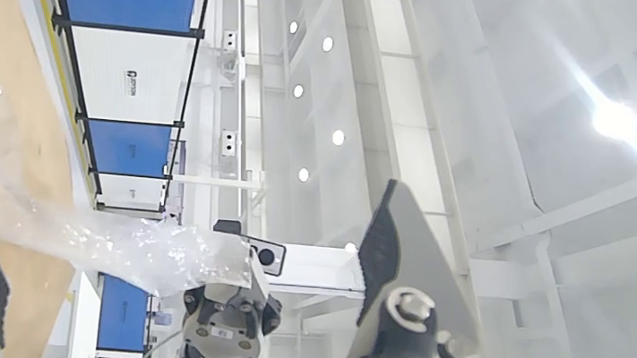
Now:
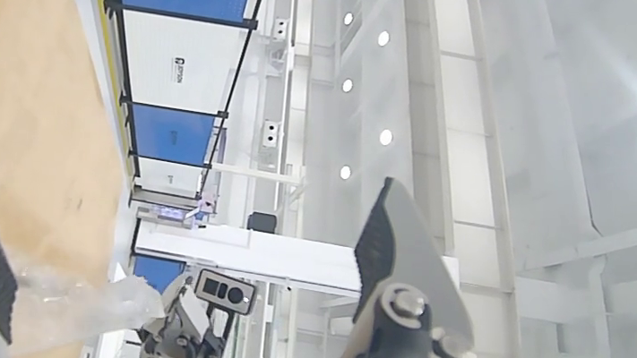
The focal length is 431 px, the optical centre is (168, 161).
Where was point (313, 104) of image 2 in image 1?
[267, 111]
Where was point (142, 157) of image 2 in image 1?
[103, 174]
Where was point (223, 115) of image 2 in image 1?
[179, 124]
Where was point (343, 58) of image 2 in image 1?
[292, 65]
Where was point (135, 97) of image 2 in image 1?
[91, 113]
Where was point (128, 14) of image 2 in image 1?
[77, 30]
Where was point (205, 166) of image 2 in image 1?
[166, 178]
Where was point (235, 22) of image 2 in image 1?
[182, 33]
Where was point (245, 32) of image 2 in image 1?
[193, 42]
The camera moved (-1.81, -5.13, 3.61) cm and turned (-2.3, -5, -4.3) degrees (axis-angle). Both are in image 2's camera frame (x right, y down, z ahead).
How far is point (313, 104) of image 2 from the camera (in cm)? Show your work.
Same point in image 1: (267, 111)
Lens distortion: small
Without the rotation = (267, 111) rotated by (2.3, 5, 4.3) degrees = (312, 101)
Shift in y = 101 - 104 = -3 px, too small to triangulate
Depth ≈ 674.3 cm
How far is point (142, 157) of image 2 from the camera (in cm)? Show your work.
Same point in image 1: (103, 174)
Lens distortion: small
Without the rotation = (103, 174) rotated by (2.3, 5, 4.3) degrees = (141, 153)
Shift in y = 153 - 157 = -4 px, too small to triangulate
Depth ≈ 542.9 cm
